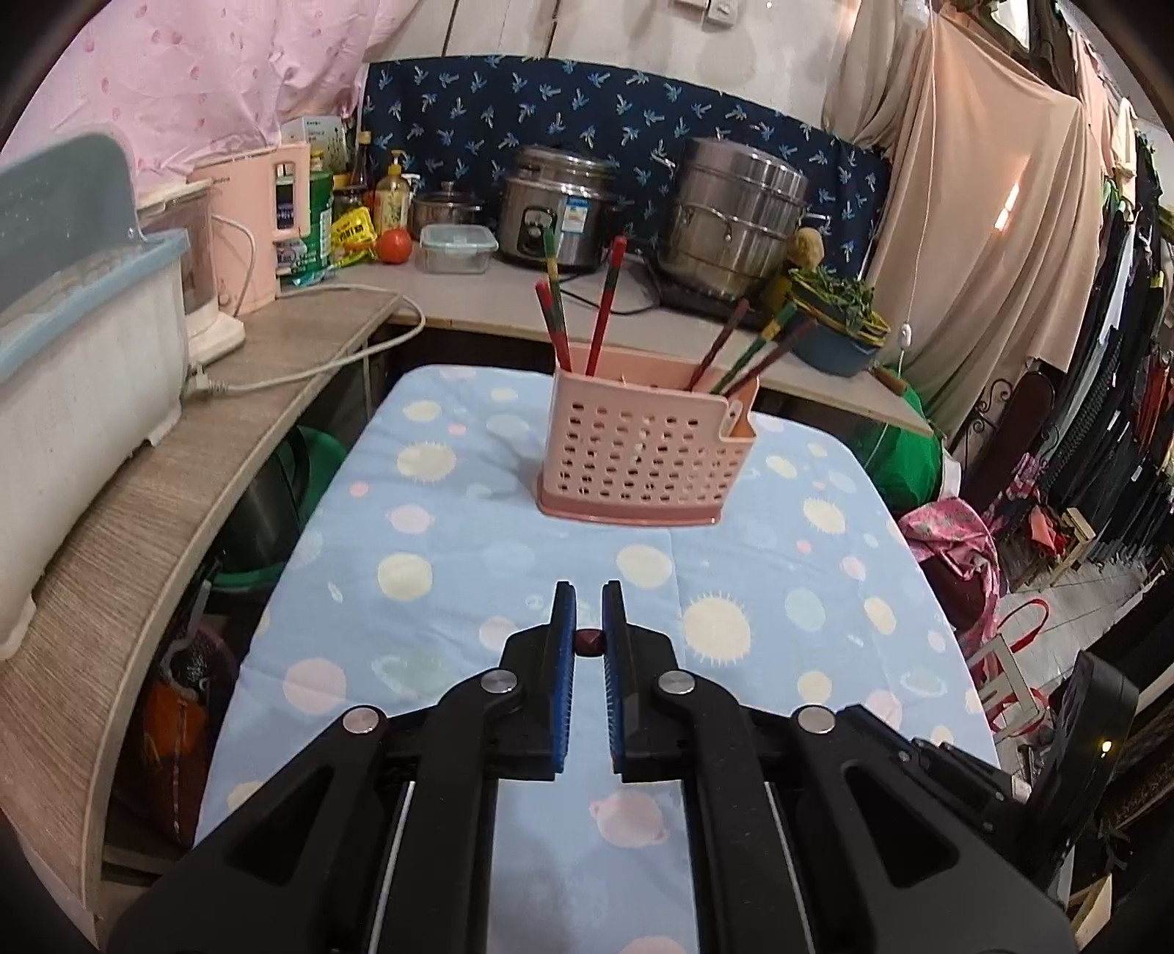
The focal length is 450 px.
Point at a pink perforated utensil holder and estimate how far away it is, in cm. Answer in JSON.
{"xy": [642, 452], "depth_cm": 37.6}
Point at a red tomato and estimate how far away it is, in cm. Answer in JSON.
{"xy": [393, 246], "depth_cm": 75.8}
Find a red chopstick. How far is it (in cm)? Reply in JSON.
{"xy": [556, 332], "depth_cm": 30.2}
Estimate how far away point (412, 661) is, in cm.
28.3
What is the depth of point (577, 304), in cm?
76.3
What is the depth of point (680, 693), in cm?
7.6
